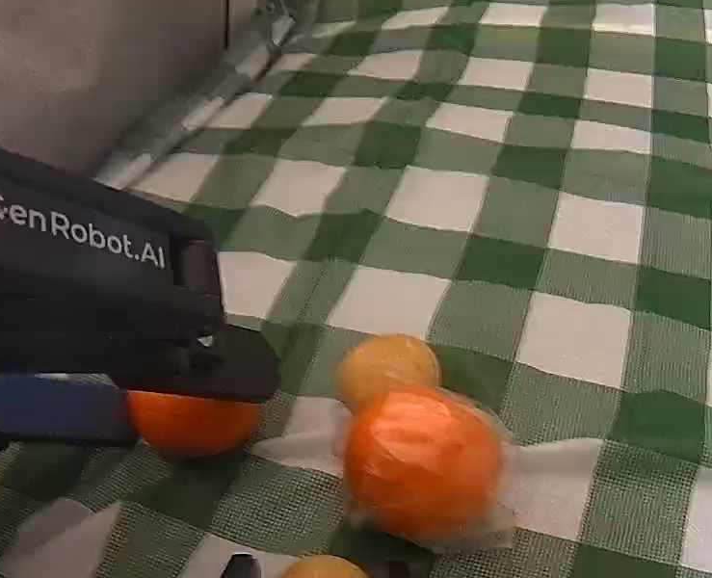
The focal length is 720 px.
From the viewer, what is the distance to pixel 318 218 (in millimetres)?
276

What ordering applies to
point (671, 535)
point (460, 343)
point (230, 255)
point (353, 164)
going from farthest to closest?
point (353, 164)
point (230, 255)
point (460, 343)
point (671, 535)

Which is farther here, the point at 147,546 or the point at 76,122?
the point at 76,122

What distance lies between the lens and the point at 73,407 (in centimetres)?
18.1

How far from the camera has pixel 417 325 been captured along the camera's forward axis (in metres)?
0.227

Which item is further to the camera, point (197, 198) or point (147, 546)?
point (197, 198)

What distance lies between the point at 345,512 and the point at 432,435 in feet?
0.125

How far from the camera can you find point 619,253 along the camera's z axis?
9.55 inches

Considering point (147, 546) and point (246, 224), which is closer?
point (147, 546)

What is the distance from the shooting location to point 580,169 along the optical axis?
10.97 inches

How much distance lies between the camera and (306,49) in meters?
0.401

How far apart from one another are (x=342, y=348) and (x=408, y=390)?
0.183 ft

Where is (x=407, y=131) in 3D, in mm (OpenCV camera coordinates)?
(22, -69, 310)

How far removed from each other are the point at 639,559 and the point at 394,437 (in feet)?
0.233

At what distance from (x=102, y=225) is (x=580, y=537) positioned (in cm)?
13.6

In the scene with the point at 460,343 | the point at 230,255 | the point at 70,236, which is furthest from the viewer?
the point at 230,255

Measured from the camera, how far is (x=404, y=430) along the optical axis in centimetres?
16.3

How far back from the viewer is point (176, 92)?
1.166ft

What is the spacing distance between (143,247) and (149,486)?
4.11 inches

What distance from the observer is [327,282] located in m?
0.249

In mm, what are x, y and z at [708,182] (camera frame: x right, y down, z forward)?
(141, -47, 265)

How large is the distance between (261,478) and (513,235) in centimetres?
12.6

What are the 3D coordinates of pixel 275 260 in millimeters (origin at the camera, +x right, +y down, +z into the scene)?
(-29, -11, 262)
